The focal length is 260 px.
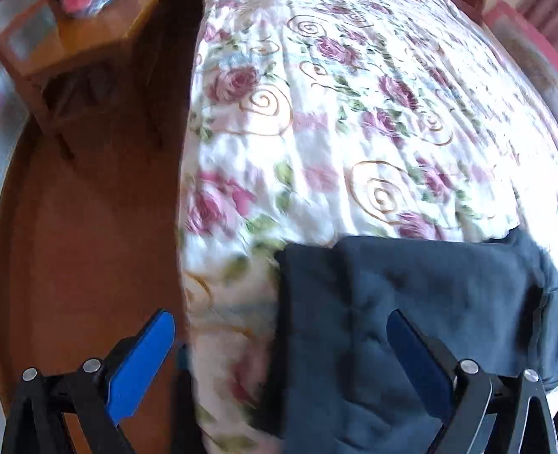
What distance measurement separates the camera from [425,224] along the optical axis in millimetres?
219

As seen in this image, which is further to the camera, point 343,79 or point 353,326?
point 343,79

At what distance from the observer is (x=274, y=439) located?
0.14 metres

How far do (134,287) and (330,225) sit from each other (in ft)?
2.21

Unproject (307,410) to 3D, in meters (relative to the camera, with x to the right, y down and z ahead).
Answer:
(0.016, 0.102, 0.119)

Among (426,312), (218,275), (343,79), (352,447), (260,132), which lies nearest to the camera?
(352,447)

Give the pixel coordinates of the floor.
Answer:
(81, 252)

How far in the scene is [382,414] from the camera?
4.86 inches

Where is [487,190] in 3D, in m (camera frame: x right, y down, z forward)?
(0.267, -0.051, 0.251)

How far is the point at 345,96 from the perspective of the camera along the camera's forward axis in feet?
0.87

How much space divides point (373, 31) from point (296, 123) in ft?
1.12

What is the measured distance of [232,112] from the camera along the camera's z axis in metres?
0.23

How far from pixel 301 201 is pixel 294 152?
0.05 metres

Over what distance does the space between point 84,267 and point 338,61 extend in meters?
0.84

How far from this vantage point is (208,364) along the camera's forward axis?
0.16 meters

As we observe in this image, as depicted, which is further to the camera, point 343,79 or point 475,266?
point 343,79

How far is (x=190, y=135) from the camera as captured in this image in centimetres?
22.9

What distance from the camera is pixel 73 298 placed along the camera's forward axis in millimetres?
598
